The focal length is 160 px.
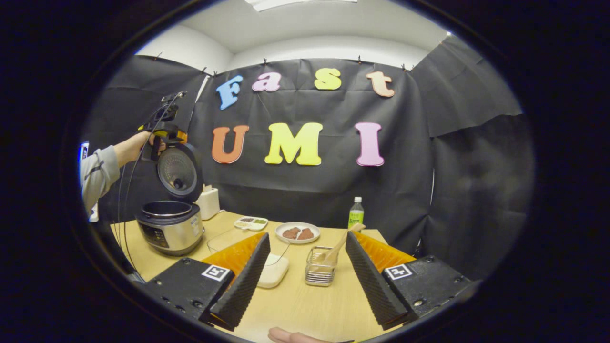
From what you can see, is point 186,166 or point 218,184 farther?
point 218,184

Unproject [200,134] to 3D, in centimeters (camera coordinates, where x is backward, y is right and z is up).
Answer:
(-92.6, -81.8, 36.3)

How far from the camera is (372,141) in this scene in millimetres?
844

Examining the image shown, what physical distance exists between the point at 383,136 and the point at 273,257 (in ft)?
3.060

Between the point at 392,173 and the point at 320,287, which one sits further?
the point at 392,173

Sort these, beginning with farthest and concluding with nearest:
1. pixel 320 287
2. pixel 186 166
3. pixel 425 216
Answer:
pixel 425 216 → pixel 186 166 → pixel 320 287

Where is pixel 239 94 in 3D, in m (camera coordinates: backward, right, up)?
(-0.948, -0.523, 0.724)

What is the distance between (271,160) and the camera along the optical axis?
3.117ft

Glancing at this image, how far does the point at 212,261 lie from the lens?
0.076 m

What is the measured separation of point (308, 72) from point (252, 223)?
1284 millimetres

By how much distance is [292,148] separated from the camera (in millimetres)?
940

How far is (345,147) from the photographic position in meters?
0.880

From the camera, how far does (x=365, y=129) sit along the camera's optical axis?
85.8 cm

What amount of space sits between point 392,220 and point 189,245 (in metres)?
1.040

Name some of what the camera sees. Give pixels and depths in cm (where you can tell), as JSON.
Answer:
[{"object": "rice cooker", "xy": [169, 228]}, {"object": "wooden spoon", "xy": [339, 244]}, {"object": "chopstick holder", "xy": [320, 272], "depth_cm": 31.1}]

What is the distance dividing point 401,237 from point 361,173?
58.5cm

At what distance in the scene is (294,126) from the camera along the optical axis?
3.122 ft

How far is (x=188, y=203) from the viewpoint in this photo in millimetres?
449
